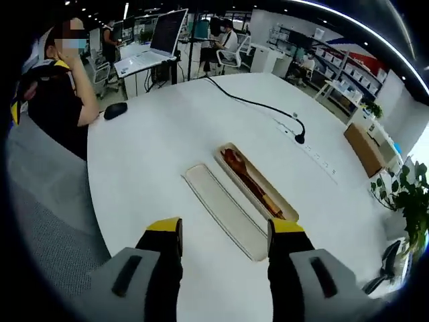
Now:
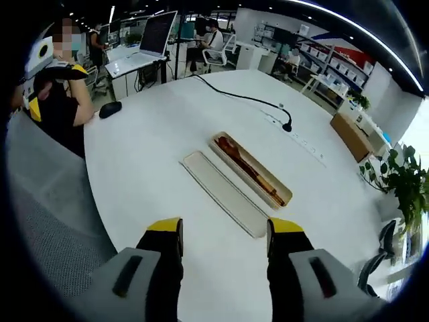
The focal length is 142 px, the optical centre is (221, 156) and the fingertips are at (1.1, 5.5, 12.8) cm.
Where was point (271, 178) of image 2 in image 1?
[278, 197]
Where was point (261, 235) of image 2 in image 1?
[260, 258]
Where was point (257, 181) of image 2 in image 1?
[262, 201]
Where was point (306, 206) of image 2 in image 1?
[312, 228]
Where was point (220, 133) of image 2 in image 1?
[227, 144]
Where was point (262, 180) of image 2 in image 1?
[268, 200]
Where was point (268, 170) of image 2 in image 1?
[275, 188]
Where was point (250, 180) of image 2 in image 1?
[255, 199]
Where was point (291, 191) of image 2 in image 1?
[297, 213]
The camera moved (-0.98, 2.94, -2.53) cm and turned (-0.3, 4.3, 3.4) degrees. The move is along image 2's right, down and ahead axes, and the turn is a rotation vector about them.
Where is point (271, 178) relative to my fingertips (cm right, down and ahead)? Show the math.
Match in image 1: (278, 197)
Lens distortion: too large to triangulate
Estimated depth ≈ 30.2 cm
Right of the camera ≈ 11.3 cm
Down from the camera ≈ 4.9 cm
Offset = (right, down, depth) - fingertips = (11.3, 4.9, 30.2) - (1.1, 5.5, 12.8) = (10.2, -0.6, 17.4) cm
Between the fingers? no
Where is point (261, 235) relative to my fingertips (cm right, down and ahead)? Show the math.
Match in image 1: (260, 258)
Lens distortion: too large to triangulate
Estimated depth ≈ 23.5 cm
Right of the camera ≈ 7.6 cm
Down from the camera ≈ 15.1 cm
Offset = (right, down, depth) - fingertips = (7.6, 15.1, 23.5) - (1.1, 5.5, 12.8) = (6.5, 9.6, 10.7) cm
Between the fingers? no
